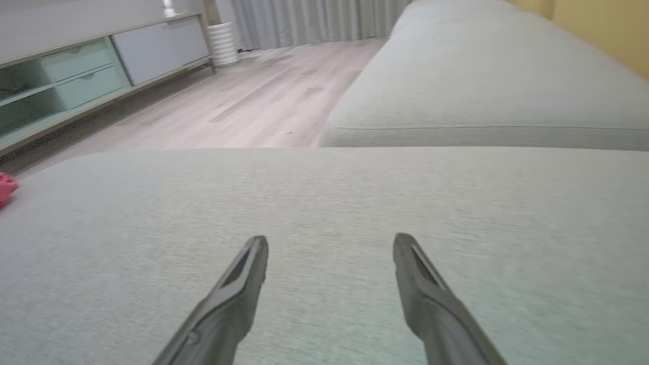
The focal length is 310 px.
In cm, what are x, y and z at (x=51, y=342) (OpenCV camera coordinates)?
(-17.0, 9.9, 17.9)

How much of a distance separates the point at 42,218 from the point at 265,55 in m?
3.421

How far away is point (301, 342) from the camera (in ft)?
0.501

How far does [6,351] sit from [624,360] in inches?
13.43

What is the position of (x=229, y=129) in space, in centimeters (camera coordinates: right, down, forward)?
(-48.4, -26.9, 164.2)

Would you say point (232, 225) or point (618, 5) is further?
point (618, 5)

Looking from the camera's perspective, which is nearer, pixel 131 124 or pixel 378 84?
pixel 378 84

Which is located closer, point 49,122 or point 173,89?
point 49,122

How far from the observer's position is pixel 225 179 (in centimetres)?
33.5

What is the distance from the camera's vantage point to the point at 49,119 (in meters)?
1.713

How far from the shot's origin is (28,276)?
9.38 inches

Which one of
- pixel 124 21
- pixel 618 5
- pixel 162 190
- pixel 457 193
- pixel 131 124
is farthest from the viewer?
pixel 124 21

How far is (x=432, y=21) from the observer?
3.805 feet

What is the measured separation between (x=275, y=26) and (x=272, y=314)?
3.942m

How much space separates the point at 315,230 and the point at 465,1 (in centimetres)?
181.3

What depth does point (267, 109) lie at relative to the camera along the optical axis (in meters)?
1.817

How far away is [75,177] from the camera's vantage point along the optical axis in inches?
16.63

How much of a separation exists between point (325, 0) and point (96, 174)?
11.430 ft

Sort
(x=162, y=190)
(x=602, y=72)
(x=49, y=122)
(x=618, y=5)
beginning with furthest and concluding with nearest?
1. (x=49, y=122)
2. (x=618, y=5)
3. (x=602, y=72)
4. (x=162, y=190)

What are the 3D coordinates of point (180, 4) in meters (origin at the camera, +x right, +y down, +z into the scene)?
(-1.276, -1.577, 2.937)

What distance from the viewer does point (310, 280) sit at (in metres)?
0.187

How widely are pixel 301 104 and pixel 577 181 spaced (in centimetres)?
165.1

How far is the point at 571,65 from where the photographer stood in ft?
1.819
